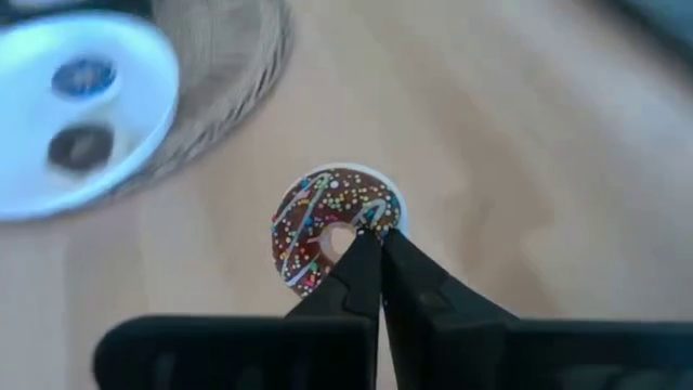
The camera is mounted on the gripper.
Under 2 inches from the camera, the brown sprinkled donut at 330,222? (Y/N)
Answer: N
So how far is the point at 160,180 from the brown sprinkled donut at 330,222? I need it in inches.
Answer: 8.0
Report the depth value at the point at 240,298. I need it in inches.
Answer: 8.7
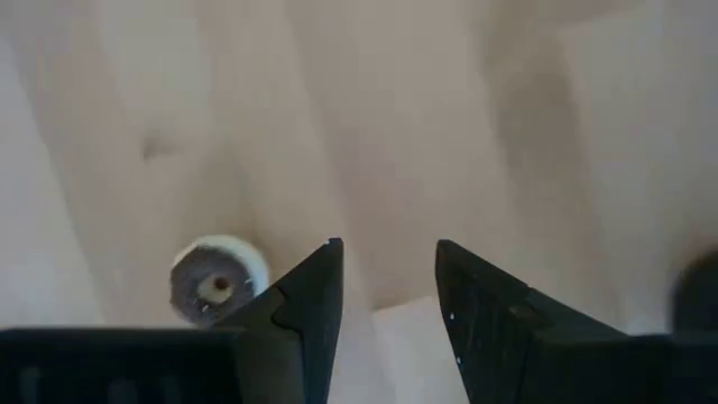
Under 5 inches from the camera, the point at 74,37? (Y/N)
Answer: N
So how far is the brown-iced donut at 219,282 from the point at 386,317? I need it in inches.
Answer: 3.7
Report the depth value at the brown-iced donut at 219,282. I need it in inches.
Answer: 7.1
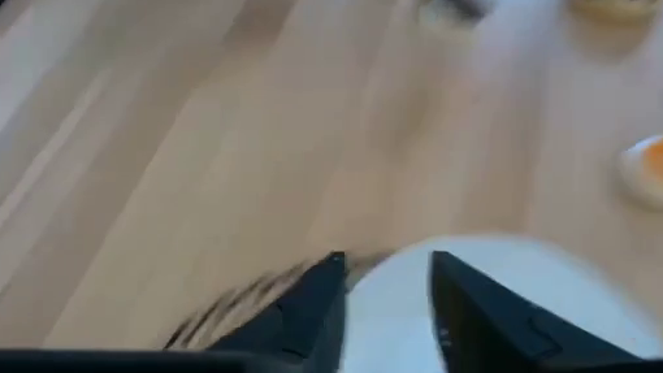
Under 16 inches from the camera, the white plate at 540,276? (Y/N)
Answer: Y
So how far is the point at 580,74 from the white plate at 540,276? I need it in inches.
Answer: 7.5
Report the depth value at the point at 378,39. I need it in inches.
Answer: 14.8
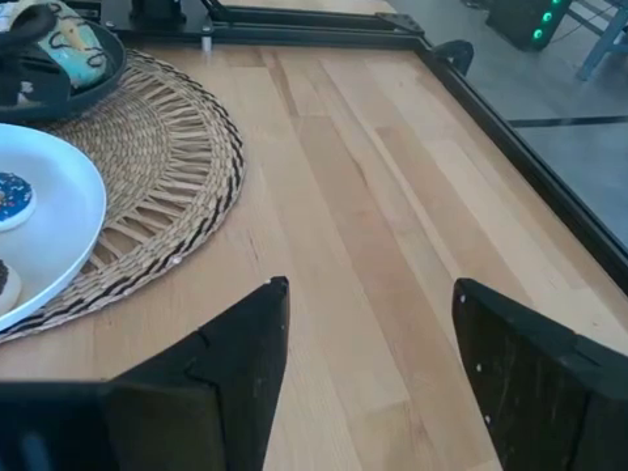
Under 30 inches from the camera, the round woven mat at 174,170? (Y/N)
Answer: Y
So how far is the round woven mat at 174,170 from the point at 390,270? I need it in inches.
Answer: 8.2
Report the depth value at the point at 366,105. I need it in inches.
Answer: 20.4
